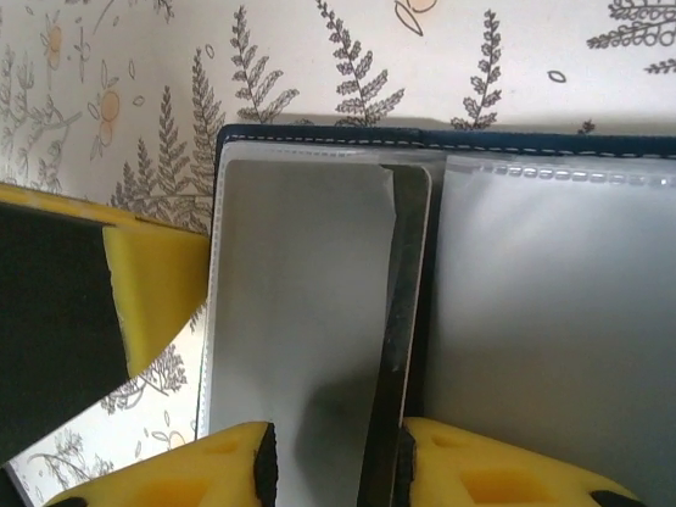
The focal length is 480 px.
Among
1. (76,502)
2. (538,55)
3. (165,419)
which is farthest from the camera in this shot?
(165,419)

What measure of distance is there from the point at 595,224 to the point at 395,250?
1.26 inches

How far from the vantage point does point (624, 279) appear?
71mm

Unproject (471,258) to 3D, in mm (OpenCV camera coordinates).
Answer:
(23, 1, 83)

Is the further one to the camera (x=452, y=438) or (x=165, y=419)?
(x=165, y=419)

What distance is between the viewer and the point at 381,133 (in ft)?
0.328

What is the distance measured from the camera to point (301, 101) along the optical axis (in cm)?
11.7

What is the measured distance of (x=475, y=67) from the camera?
0.090 metres

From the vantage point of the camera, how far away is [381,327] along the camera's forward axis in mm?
87

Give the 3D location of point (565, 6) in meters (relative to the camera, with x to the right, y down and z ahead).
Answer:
(0.039, -0.042, 0.081)

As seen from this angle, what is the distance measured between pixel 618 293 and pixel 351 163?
4.9 centimetres

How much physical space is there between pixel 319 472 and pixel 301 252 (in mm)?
46

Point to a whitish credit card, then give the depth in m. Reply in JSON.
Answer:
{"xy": [303, 322], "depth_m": 0.099}

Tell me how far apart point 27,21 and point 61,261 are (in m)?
0.186

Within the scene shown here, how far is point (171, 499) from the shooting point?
2.76 inches

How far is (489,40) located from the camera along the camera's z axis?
0.089 metres

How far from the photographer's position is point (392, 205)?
0.085m

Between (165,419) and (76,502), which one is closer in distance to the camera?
(76,502)
